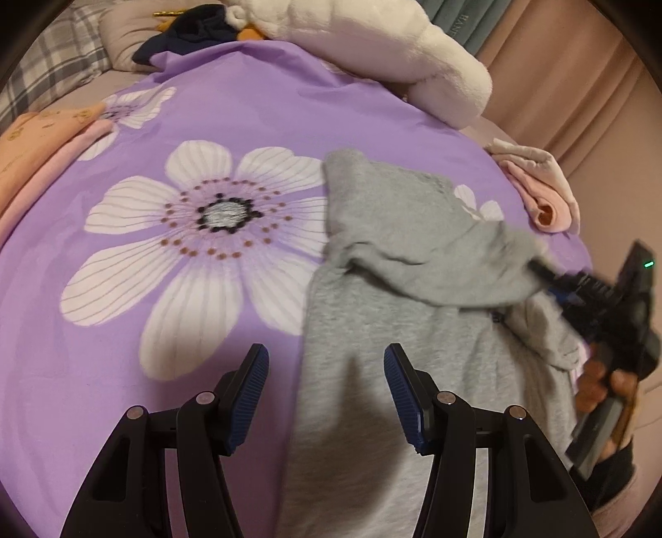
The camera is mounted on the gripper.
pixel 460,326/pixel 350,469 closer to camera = pixel 350,469
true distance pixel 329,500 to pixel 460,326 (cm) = 18.0
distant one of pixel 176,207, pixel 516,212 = pixel 516,212
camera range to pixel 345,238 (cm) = 19.0
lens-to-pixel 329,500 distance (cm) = 9.9
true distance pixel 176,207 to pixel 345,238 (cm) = 13.9
